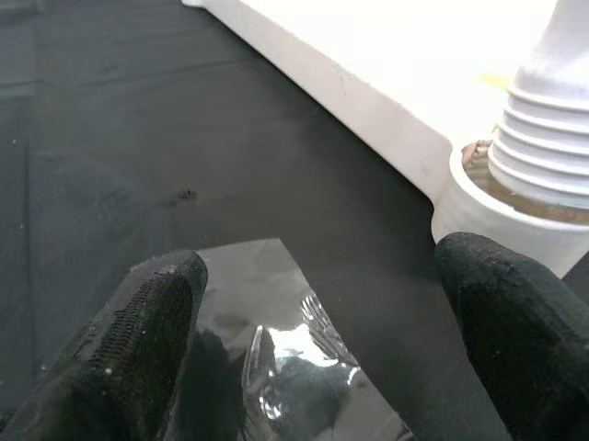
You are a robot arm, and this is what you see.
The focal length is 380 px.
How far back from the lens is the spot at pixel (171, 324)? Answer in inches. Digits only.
2.9

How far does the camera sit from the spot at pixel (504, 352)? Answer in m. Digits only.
0.072

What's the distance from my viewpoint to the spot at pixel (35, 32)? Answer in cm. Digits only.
38.3

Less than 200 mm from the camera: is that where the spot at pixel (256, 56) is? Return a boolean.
False

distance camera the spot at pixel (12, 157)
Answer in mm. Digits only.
219

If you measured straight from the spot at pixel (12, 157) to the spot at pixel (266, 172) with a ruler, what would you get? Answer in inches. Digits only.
6.0

